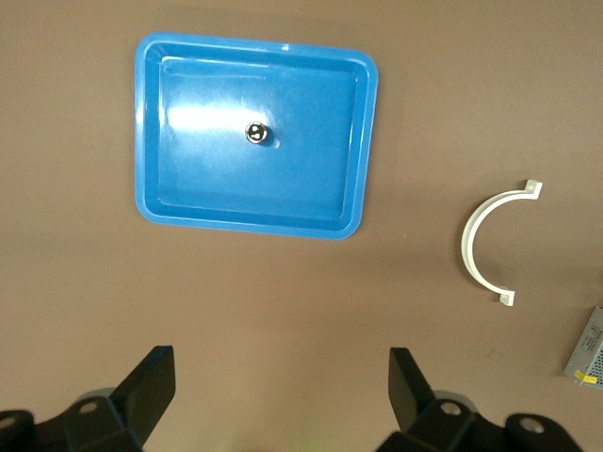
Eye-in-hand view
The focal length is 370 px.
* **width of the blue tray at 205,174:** 0.333 m.
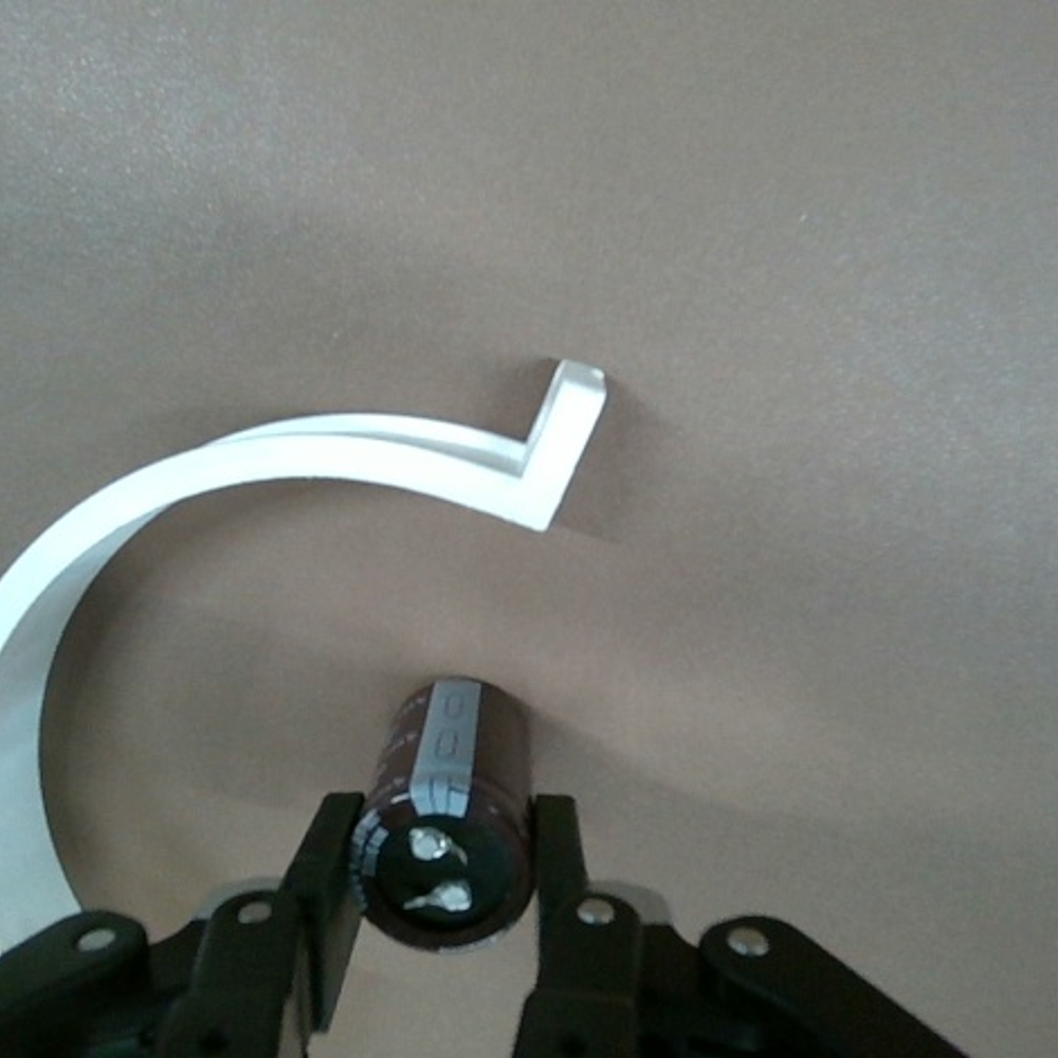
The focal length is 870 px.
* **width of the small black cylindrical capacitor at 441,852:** 0.026 m.
